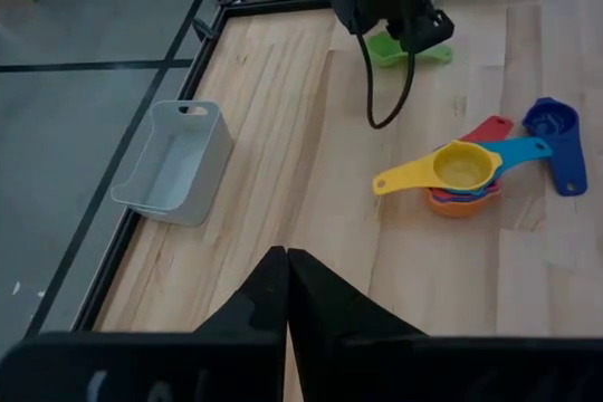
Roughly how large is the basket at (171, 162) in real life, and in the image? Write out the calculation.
Actual span ≈ 20.9 cm
Opposite edges: (152, 216), (210, 100)
Span in the image = √((210 - 152)² + (216 - 100)²) = 130 px
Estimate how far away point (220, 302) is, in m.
0.51
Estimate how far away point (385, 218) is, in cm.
48.9
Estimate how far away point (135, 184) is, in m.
0.60
